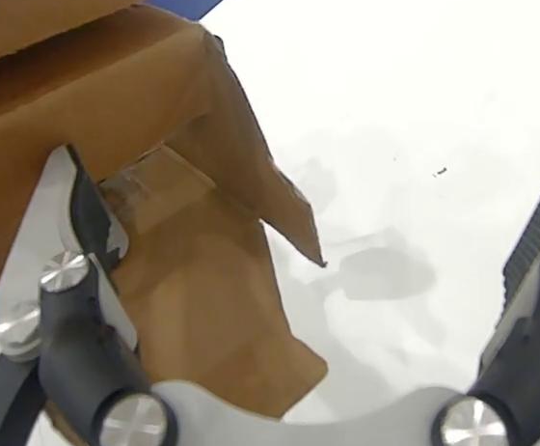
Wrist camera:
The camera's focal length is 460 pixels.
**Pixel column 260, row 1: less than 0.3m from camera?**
No

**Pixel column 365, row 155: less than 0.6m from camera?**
Yes

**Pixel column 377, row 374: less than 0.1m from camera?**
No

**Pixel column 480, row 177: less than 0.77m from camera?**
Yes

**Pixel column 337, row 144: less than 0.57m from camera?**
Yes

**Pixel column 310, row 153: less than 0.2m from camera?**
No

